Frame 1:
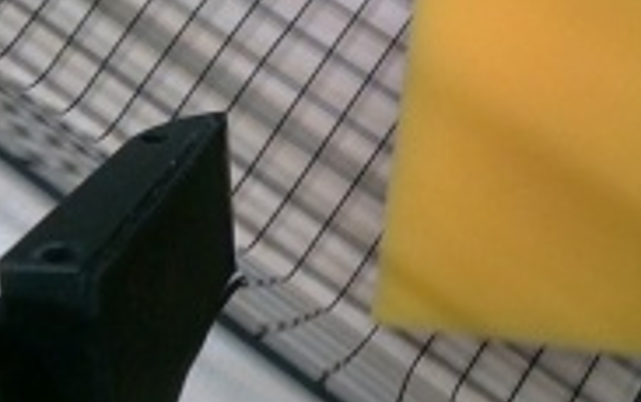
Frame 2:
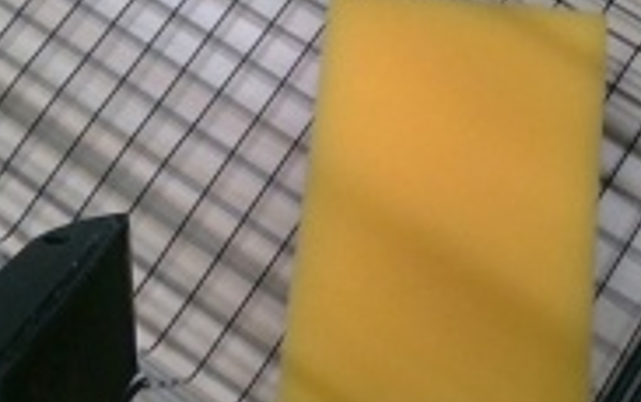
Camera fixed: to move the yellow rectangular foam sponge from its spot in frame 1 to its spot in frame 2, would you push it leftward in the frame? Yes
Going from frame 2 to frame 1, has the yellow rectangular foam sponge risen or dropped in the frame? Risen
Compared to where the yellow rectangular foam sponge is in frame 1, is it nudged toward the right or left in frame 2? Left
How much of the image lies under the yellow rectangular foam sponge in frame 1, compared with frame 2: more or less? More
